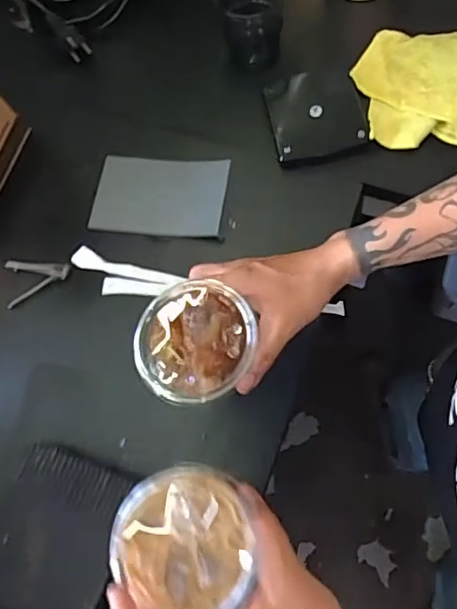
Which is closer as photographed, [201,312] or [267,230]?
[201,312]

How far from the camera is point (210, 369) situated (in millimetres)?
470

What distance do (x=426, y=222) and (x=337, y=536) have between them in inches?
46.49

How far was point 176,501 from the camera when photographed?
1.306 feet

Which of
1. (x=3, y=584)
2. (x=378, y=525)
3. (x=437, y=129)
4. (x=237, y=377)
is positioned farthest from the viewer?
(x=378, y=525)

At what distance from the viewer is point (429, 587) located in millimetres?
1342

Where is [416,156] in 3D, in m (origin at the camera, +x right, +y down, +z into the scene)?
(0.238, -0.189, 0.660)

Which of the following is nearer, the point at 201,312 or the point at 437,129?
the point at 201,312

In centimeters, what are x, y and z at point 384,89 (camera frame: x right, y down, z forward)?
(20.5, -28.2, 67.7)

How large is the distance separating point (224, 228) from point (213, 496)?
0.351m

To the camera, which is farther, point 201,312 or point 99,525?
point 99,525

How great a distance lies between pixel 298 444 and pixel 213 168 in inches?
39.37

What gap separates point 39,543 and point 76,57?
59.1 centimetres

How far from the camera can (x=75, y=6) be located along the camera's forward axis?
2.470 feet

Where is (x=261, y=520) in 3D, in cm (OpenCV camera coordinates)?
(2.6, 14.4, 40.2)

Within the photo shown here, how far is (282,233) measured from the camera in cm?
67.9

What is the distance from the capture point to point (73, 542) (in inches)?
22.81

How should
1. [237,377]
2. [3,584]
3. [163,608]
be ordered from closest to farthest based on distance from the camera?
[163,608] < [237,377] < [3,584]

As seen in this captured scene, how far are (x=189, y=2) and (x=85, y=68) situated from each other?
0.638 ft

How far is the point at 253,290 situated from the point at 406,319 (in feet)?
3.418

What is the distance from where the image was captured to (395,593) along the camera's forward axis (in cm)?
136.6

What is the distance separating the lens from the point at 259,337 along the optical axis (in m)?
0.473

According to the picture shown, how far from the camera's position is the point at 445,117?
63.9 cm
